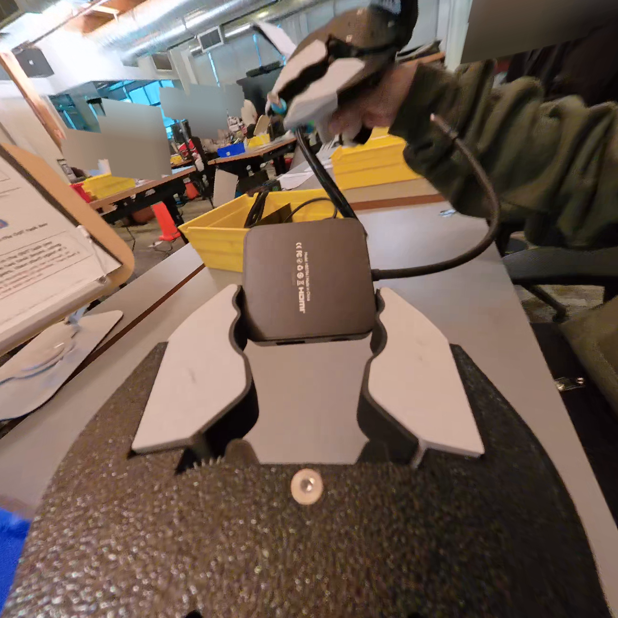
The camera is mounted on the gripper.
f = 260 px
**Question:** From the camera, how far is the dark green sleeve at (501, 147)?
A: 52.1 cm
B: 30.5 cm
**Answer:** B

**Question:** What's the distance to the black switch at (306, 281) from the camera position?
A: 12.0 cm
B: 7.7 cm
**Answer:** A

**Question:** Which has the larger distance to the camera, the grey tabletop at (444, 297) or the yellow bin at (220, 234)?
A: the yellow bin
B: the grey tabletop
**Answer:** A

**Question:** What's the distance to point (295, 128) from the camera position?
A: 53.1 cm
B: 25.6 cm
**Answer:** B

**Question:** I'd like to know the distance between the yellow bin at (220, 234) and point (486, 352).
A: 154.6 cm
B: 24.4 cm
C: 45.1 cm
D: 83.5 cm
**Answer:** C

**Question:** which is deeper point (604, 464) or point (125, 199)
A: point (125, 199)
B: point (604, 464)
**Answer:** A

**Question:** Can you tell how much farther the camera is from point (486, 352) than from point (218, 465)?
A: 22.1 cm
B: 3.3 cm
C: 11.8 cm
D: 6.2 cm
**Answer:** A

